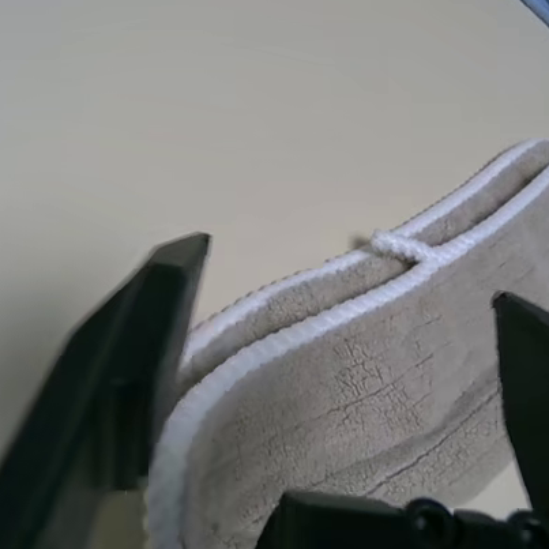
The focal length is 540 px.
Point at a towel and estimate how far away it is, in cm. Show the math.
Position in the image: (345, 379)
Edge pixels: (352, 253), (483, 487)
Size in pixels = √((483 − 352)² + (487 − 253)²) = 268 px
Physical size ≈ 12.5 cm
Depth = focal length × physical size ÷ size in pixels = 540 × 12.5 ÷ 268 = 25.2 cm
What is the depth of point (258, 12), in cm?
34.9
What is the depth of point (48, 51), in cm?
27.6
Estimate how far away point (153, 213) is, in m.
0.249
